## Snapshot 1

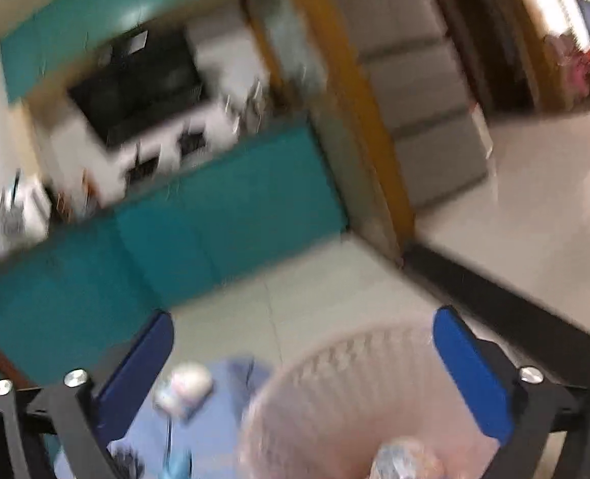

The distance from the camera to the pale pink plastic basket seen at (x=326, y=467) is 0.33 metres.
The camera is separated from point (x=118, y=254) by 1.54 metres.
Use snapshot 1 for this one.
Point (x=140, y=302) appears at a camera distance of 1.57 metres.
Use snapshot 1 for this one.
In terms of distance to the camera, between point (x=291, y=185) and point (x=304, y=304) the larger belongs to point (x=291, y=185).
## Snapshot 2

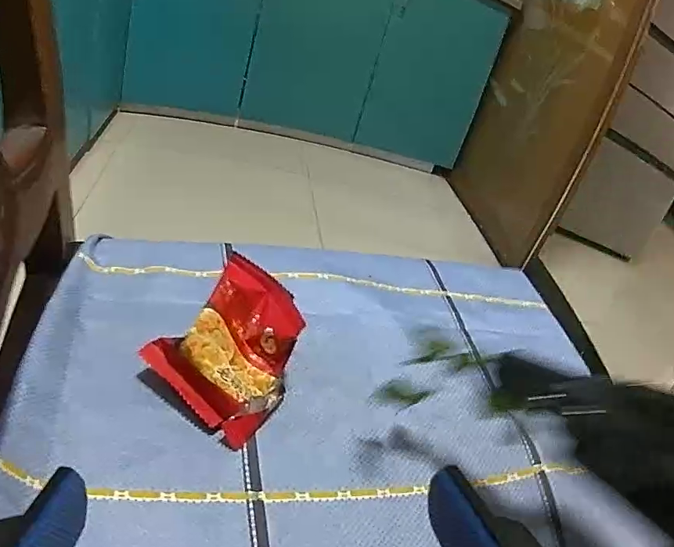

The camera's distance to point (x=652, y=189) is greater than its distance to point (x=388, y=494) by 1.57 metres.
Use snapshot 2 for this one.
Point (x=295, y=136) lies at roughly 1.70 metres from the camera.
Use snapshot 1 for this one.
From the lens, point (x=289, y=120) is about 1.68 metres away.
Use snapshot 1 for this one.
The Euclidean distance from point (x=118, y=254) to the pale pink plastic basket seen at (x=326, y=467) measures 1.59 metres.
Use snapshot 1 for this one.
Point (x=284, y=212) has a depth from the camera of 1.82 metres.
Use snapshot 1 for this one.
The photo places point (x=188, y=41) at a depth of 1.62 metres.
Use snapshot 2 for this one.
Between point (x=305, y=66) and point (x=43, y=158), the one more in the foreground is point (x=43, y=158).
